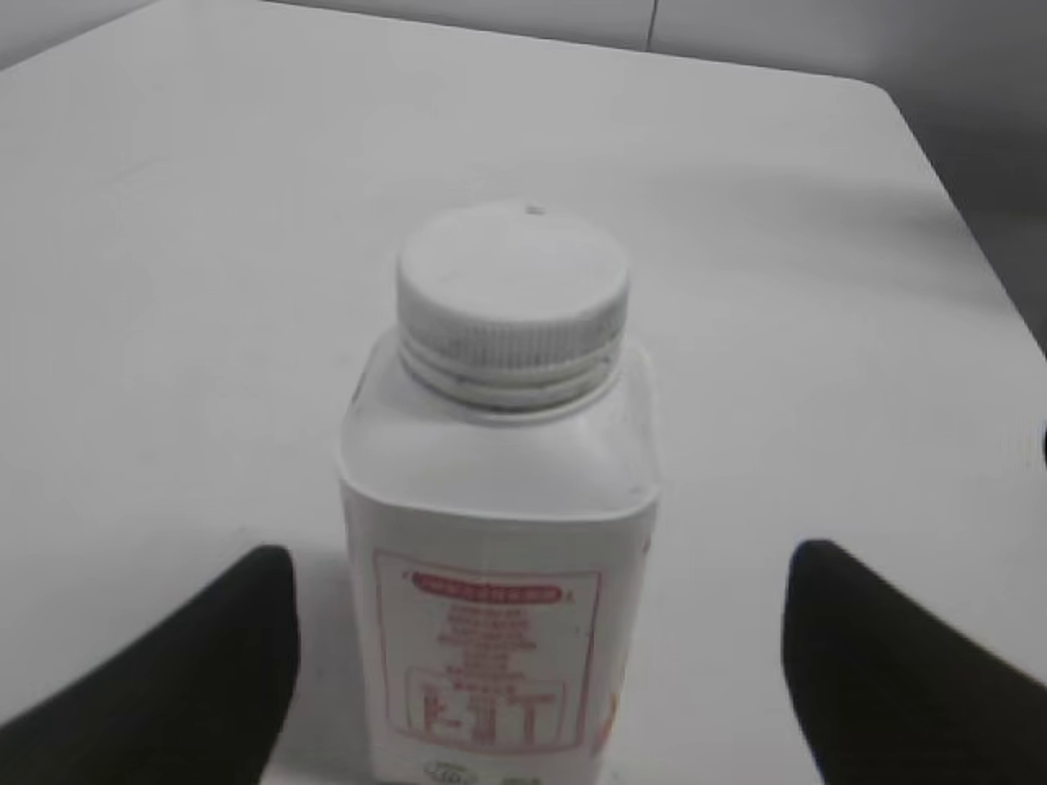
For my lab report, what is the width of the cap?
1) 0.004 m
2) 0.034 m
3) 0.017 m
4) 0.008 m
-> 2
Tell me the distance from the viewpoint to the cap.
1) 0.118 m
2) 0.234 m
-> 1
